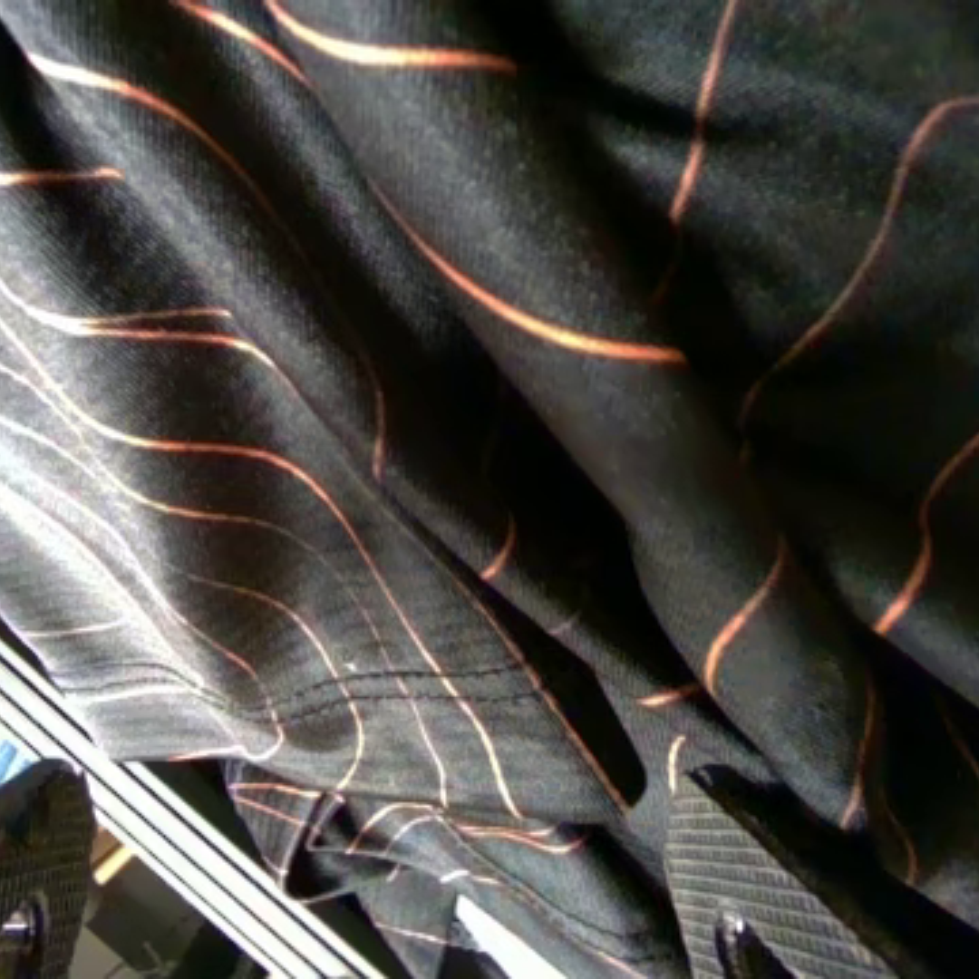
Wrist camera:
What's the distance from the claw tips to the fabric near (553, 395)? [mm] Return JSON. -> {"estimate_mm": 56}
